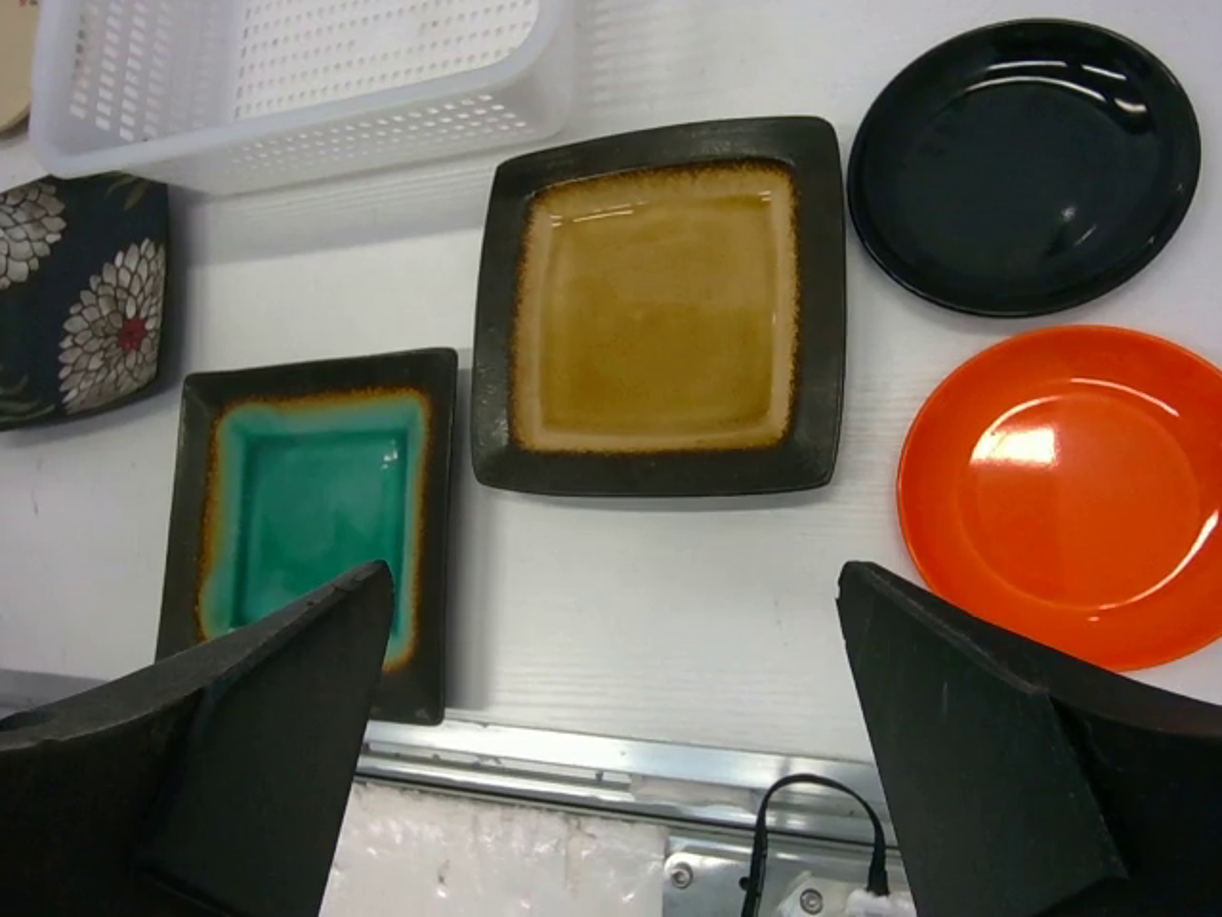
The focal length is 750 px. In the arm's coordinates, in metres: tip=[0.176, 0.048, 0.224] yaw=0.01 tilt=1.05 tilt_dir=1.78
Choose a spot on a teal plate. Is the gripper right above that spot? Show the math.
Teal plate: at (312, 476)
Where the gripper would land: (771, 589)
Error right in the image ≈ -0.274 m
Error up in the image ≈ 0.072 m
Image right, in the arm's axes = (cos(yaw), sin(yaw)) = (cos(0.01), sin(0.01)) = (1.000, 0.010)
Image up, in the arm's axes = (-sin(yaw), cos(yaw)) = (-0.010, 1.000)
Move = error right · image right + error up · image up = -0.274 · (1.000, 0.010) + 0.072 · (-0.010, 1.000) = (-0.275, 0.069) m
Target = tip + move = (0.176, 0.048) + (-0.275, 0.069) = (-0.099, 0.117) m
Distance to move = √((-0.275)² + 0.069²) = 0.284 m
Lined up (within 0.02 m)? 0.284 ≥ 0.02, so no
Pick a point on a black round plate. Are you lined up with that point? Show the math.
Black round plate: at (1024, 167)
Where the gripper would land: (771, 589)
Error right in the image ≈ 0.130 m
Error up in the image ≈ 0.198 m
Image right, in the arm's axes = (cos(yaw), sin(yaw)) = (cos(0.01), sin(0.01)) = (1.000, 0.010)
Image up, in the arm's axes = (-sin(yaw), cos(yaw)) = (-0.010, 1.000)
Move = error right · image right + error up · image up = 0.130 · (1.000, 0.010) + 0.198 · (-0.010, 1.000) = (0.128, 0.199) m
Target = tip + move = (0.176, 0.048) + (0.128, 0.199) = (0.304, 0.247) m
Distance to move = √(0.128² + 0.199²) = 0.237 m
Lined up (within 0.02 m)? 0.237 ≥ 0.02, so no
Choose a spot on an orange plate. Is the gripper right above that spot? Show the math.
Orange plate: at (1058, 488)
Where the gripper would land: (771, 589)
Error right in the image ≈ 0.130 m
Error up in the image ≈ 0.043 m
Image right, in the arm's axes = (cos(yaw), sin(yaw)) = (cos(0.01), sin(0.01)) = (1.000, 0.010)
Image up, in the arm's axes = (-sin(yaw), cos(yaw)) = (-0.010, 1.000)
Move = error right · image right + error up · image up = 0.130 · (1.000, 0.010) + 0.043 · (-0.010, 1.000) = (0.130, 0.044) m
Target = tip + move = (0.176, 0.048) + (0.130, 0.044) = (0.306, 0.092) m
Distance to move = √(0.130² + 0.044²) = 0.137 m
Lined up (within 0.02 m)? 0.137 ≥ 0.02, so no
